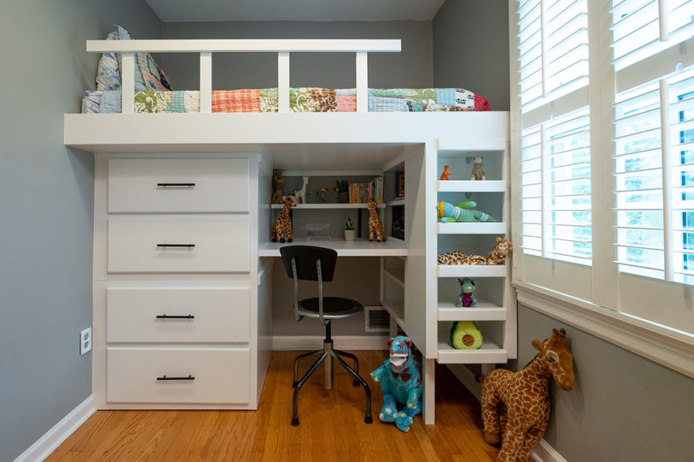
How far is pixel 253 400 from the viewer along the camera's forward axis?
1.86m

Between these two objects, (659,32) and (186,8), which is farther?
(186,8)

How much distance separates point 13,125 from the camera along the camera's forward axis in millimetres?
1302

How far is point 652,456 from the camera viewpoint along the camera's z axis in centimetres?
107

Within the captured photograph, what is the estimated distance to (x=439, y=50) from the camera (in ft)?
9.10

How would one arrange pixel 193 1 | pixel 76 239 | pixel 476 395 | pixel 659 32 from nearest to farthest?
pixel 659 32, pixel 76 239, pixel 476 395, pixel 193 1

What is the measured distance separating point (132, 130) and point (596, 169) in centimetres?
186

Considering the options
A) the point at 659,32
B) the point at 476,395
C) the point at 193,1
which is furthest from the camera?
the point at 193,1

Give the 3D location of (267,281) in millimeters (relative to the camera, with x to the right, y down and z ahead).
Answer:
(-531, 333, 2333)

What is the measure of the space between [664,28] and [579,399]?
3.90ft

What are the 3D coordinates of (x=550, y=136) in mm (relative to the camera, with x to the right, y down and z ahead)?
(788, -369, 1430)

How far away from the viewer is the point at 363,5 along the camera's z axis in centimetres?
266

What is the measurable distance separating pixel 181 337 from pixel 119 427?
49 cm

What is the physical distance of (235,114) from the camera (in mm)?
1630

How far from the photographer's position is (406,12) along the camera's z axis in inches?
109

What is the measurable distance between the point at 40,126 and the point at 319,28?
7.01 ft

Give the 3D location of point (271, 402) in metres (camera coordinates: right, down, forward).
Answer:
(-0.42, 0.95, 1.96)

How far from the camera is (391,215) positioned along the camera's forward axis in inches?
111

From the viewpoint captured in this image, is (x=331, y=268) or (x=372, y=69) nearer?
(x=331, y=268)

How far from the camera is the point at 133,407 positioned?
6.01ft

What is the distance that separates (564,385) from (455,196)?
108cm

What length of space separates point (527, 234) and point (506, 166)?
339mm
